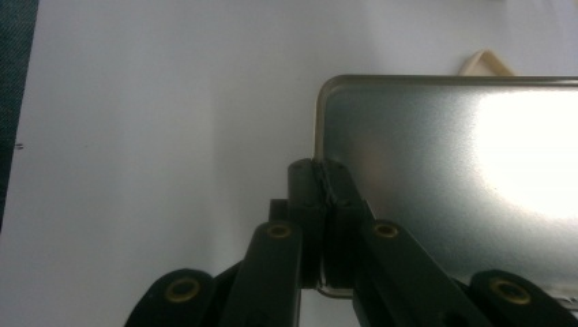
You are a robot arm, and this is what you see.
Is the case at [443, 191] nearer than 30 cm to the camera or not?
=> yes
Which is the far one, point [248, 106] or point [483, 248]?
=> point [248, 106]
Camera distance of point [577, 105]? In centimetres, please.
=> about 10.2 cm
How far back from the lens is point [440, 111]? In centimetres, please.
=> about 9.8 cm
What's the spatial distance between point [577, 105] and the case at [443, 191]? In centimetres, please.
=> about 5.3 cm
